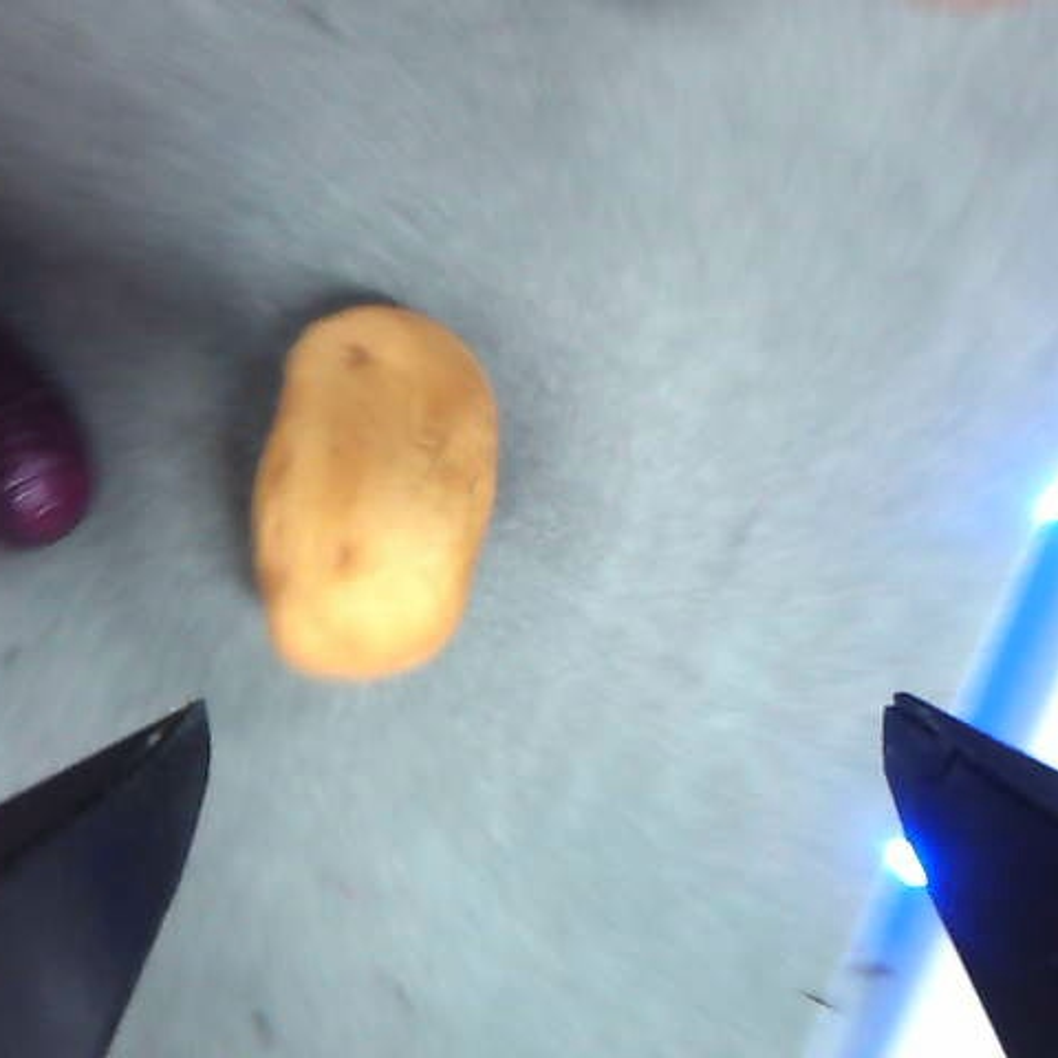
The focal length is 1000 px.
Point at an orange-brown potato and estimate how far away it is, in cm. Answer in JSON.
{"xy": [380, 468], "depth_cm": 23.4}
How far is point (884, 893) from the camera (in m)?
0.304
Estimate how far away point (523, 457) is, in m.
0.292
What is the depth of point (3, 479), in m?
0.247
